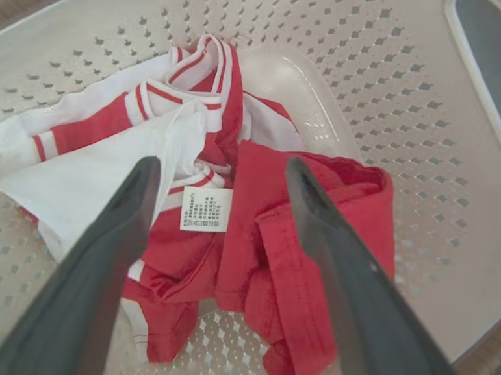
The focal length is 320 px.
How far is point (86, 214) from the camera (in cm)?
20.0
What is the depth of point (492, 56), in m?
0.287
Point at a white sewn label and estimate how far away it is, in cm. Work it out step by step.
Location: (206, 207)
Edge pixels: (204, 232), (207, 188)
Span in pixels = √((207 − 204)² + (232 − 188)²) = 44 px
Actual span ≈ 2.7 cm
Depth = focal length × actual span ÷ span in pixels = 320 × 2.7 ÷ 44 = 19.6 cm
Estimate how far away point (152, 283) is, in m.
0.197
